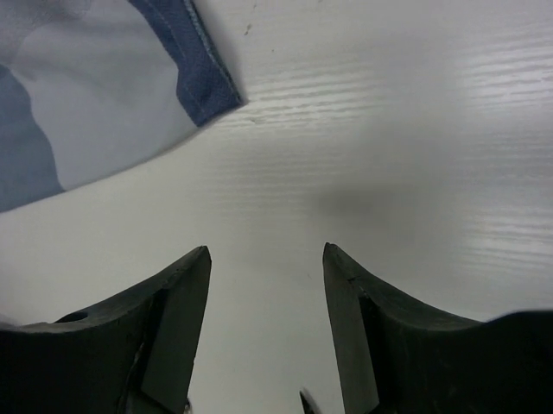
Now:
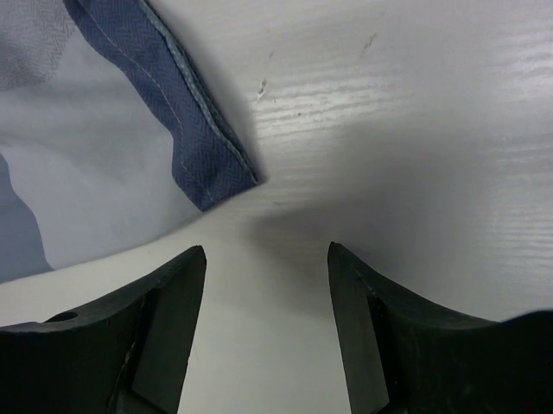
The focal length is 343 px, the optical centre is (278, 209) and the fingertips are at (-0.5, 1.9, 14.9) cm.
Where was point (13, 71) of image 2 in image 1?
[51, 9]
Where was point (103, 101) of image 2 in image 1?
[123, 37]
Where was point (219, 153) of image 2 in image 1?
[213, 77]
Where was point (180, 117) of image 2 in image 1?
[184, 50]
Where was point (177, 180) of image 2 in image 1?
[180, 99]
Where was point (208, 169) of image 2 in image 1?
[204, 90]
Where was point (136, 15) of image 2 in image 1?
out of view
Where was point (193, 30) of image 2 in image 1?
out of view
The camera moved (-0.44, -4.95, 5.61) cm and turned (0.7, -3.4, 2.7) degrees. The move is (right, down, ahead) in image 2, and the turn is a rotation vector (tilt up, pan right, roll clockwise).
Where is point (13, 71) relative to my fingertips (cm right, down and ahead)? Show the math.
Same point in image 1: (51, 9)
Lens distortion: small
With the camera's turn undone = (51, 9) rotated by (-0.7, 3.4, -2.7) degrees = (72, 32)
Parallax in x = 72 - 13 = 59 px
Pixels from centre = 72 - 278 = -206 px
Depth = (focal length · move right - pixels from centre · move ahead) / parallax = (343 · (-0.44) - (-206) · 5.61) / 59 = (-150.92 - (-1155.66)) / 59 = 1004.74 / 59 = 17.0 cm
Right of the camera ≈ -13.3 cm
Down from the camera ≈ -7.0 cm
Offset = (right, down, depth) - fingertips = (-13.3, -7.0, 17.0) - (-0.5, 1.9, 14.9) = (-12.8, -8.9, 2.1) cm
Between the fingers? no
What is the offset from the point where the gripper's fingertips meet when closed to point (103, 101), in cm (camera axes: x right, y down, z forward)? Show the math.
Same point in image 1: (123, 37)
Lens distortion: small
With the camera's turn undone = (123, 37) rotated by (-0.7, 3.4, -2.7) degrees = (140, 53)
Parallax in y = 53 - 101 = -48 px
Pixels from centre = 53 - 209 = -156 px
Depth = (focal length · move down - pixels from centre · move ahead) / parallax = (343 · (-4.95) - (-156) · 5.61) / (-48) = (-1697.85 - (-875.16)) / (-48) = -822.69 / (-48) = 17.1 cm
Right of the camera = (x - centre x) · depth / focal length = (103 - 278) · 17.1 / 343 = -8.7 cm
Down from the camera = (y - centre y) · depth / focal length = (101 - 209) · 17.1 / 343 = -5.4 cm
Offset = (right, down, depth) - fingertips = (-8.7, -5.4, 17.1) - (-0.5, 1.9, 14.9) = (-8.2, -7.3, 2.2) cm
Between the fingers? no
